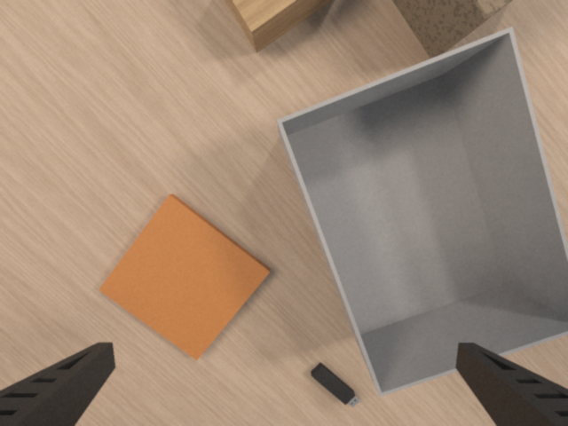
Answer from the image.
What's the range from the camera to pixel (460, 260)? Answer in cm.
around 20.5 cm
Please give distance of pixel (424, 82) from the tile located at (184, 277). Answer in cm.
around 21.2 cm
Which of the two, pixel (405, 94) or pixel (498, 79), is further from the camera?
pixel (405, 94)
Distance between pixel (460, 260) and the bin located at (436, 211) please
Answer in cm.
around 4.1 cm
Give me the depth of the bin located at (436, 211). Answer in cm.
around 20.0 cm
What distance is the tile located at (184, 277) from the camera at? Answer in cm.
around 20.4 cm
